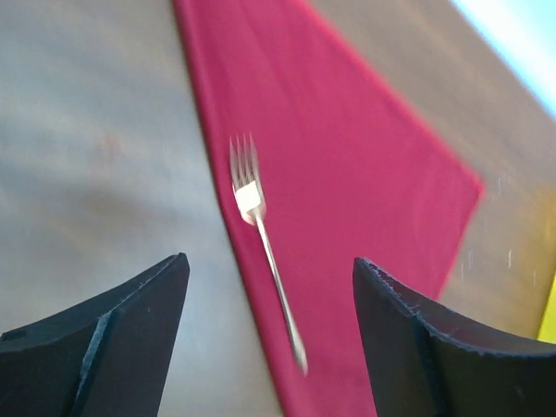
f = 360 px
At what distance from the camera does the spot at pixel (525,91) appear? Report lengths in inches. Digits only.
18.1
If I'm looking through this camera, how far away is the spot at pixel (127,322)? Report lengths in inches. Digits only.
3.9
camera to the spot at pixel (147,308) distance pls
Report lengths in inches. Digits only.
4.4
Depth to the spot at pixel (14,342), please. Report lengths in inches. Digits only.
2.7
